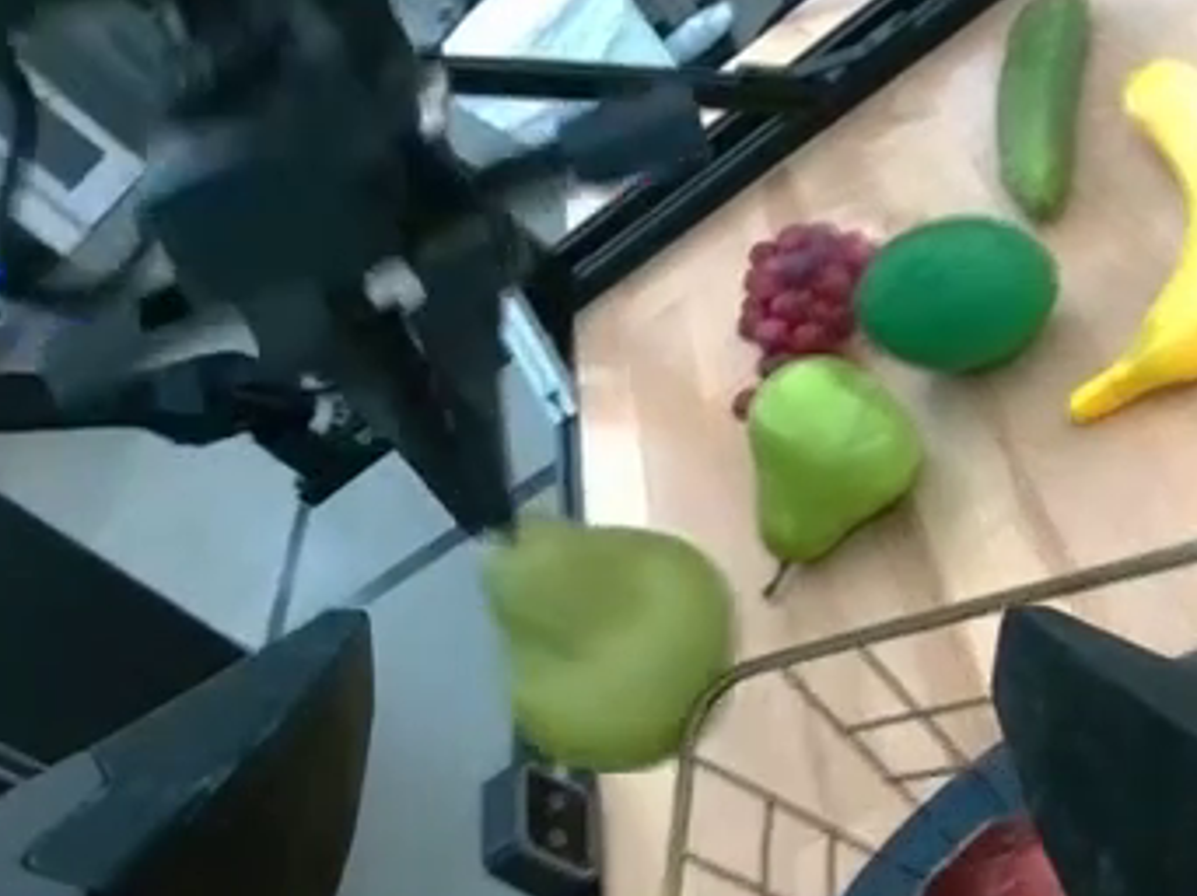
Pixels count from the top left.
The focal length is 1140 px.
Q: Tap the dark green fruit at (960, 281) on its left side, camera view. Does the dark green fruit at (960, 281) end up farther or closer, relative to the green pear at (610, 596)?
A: Farther.
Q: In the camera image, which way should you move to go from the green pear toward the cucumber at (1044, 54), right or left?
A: Right.
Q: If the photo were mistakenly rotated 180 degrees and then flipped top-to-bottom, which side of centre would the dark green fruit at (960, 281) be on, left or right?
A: Left.
